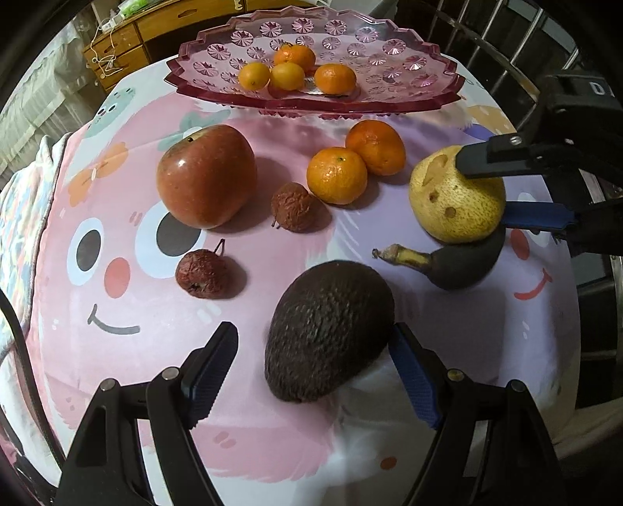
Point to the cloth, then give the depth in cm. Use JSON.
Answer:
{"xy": [116, 350], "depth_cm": 13.4}

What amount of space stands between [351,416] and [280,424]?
0.046 metres

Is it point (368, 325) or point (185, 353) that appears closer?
point (368, 325)

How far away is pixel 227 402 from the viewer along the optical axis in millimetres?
131

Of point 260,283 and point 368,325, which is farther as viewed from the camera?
point 260,283

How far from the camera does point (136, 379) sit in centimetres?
13.0

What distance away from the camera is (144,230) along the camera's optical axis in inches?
6.29

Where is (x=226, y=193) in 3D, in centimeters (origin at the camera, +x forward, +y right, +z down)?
(13.0, -4.9, -4.1)

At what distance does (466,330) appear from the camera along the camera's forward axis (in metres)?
0.146

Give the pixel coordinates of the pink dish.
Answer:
(389,51)

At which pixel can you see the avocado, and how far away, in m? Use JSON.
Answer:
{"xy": [330, 327], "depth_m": 0.095}

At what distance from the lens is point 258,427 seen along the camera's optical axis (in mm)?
127

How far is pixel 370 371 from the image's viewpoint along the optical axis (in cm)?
13.9

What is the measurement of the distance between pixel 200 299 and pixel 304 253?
0.077 m

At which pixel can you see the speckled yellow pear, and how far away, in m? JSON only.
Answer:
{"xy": [455, 194], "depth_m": 0.108}

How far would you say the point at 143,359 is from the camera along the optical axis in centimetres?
13.4

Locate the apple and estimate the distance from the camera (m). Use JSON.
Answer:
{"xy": [206, 175], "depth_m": 0.118}

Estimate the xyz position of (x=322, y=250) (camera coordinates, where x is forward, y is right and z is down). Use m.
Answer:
(0.159, 0.008, -0.009)

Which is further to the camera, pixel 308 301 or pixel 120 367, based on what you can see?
pixel 120 367

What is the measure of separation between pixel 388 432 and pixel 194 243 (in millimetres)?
191

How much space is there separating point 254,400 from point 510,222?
8.06 inches

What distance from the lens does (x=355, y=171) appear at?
141 millimetres

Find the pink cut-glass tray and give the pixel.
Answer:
(428, 66)
